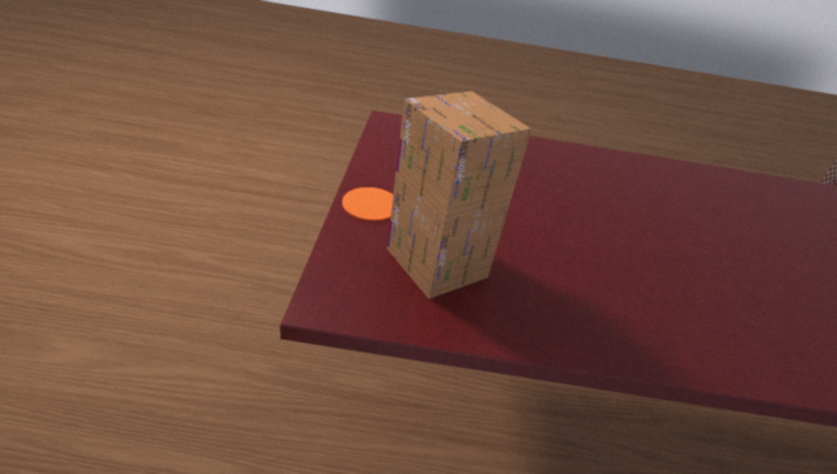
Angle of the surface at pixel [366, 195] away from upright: 90°
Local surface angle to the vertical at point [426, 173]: 0°
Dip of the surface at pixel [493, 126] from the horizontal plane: 0°
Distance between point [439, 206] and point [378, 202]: 0.27 m
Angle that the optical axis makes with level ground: 37°
